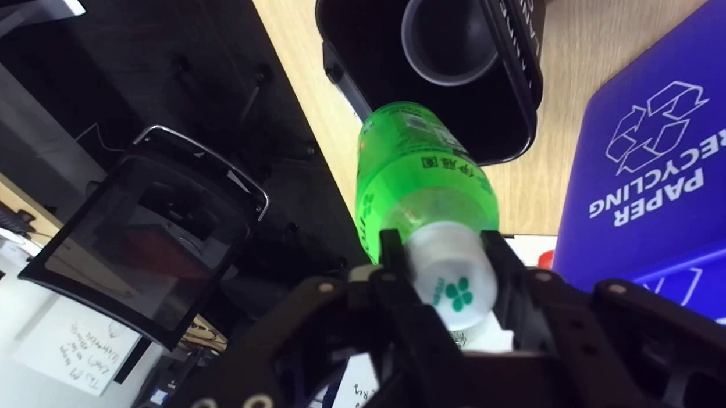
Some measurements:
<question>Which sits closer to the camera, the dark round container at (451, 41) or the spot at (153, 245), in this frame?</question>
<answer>dark round container at (451, 41)</answer>
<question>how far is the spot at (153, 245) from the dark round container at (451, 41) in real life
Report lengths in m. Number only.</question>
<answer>1.40</answer>
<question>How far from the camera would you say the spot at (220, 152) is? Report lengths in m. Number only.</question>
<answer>1.90</answer>
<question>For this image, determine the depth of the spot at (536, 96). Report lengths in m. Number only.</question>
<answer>0.35</answer>
